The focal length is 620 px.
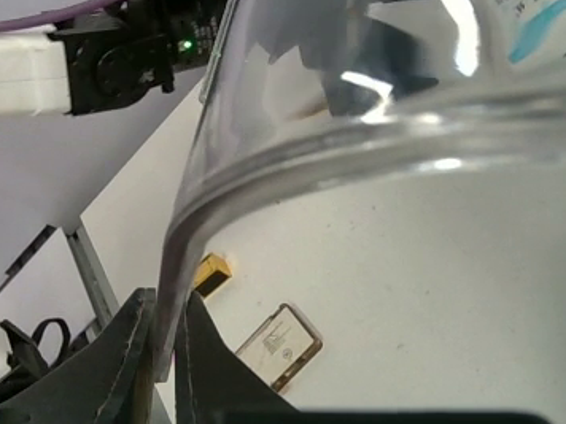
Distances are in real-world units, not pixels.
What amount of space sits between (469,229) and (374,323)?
0.100 m

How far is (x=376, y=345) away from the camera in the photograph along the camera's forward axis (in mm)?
485

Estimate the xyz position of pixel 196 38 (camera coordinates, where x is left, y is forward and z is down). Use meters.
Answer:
(0.063, 0.446, -0.124)

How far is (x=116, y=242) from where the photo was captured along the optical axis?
736mm

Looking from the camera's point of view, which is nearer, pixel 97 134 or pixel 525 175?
pixel 525 175

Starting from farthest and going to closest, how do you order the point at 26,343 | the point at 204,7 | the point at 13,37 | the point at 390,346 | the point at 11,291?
1. the point at 11,291
2. the point at 26,343
3. the point at 390,346
4. the point at 204,7
5. the point at 13,37

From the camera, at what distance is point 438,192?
1.703 feet

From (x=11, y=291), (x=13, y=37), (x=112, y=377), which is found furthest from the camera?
(x=11, y=291)

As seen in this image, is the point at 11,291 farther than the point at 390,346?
Yes

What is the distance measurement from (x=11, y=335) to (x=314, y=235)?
0.946ft

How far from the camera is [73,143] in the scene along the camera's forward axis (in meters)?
0.780

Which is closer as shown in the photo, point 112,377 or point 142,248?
point 112,377

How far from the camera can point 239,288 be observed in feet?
1.935

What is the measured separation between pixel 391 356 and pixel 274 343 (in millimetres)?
101

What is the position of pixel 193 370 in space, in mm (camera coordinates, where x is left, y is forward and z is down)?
(13, 89, 23)

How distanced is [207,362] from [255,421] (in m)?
0.054

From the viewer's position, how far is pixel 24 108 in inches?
15.94

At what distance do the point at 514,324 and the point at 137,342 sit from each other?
0.376m

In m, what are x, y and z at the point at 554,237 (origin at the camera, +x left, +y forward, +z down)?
(-0.182, 0.450, 0.018)

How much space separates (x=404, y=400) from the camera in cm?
45.2

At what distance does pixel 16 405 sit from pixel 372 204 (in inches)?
19.19

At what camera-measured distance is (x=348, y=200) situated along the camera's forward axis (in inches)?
22.28

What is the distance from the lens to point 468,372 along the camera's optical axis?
43.8cm
